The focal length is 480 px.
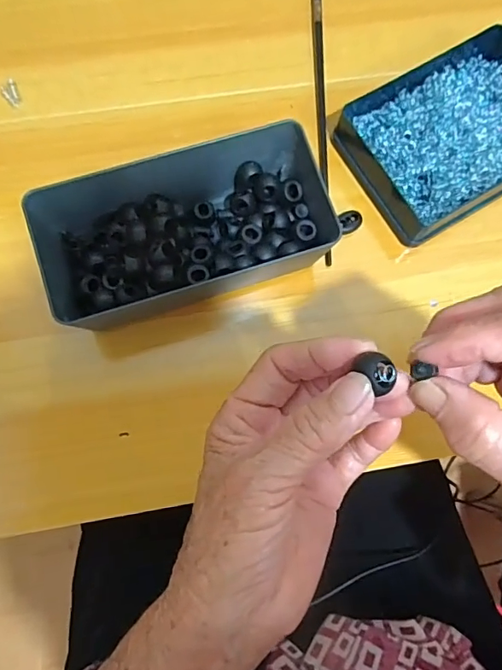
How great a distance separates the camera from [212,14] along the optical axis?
0.41m

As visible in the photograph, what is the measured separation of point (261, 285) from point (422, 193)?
0.439 ft

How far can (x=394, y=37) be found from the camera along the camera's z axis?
402mm

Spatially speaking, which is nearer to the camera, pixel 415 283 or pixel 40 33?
pixel 415 283

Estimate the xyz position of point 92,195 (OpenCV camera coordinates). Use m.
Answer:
(-0.105, -0.091, 0.330)

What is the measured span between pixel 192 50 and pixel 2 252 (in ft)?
0.71

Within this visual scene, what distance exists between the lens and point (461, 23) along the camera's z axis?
0.40 m

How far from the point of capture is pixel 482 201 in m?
0.36

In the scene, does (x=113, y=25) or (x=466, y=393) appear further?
(x=113, y=25)

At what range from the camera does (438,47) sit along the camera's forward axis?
15.20 inches

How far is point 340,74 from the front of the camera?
390mm

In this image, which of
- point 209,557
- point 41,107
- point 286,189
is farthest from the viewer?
point 41,107

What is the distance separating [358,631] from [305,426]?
246mm

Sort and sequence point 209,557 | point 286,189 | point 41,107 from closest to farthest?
point 209,557 < point 286,189 < point 41,107

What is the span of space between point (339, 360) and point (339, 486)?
0.07m

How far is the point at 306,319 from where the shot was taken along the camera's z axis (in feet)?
1.13

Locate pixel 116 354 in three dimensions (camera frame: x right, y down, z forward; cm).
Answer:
(-10.4, 1.6, 37.4)

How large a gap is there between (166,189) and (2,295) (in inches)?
5.49

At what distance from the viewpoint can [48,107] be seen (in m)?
0.38

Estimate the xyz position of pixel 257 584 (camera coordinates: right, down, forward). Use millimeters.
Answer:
(3, 98, 182)

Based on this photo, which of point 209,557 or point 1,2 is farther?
point 1,2

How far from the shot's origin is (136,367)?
38.2cm

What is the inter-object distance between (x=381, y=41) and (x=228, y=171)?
7.04 inches
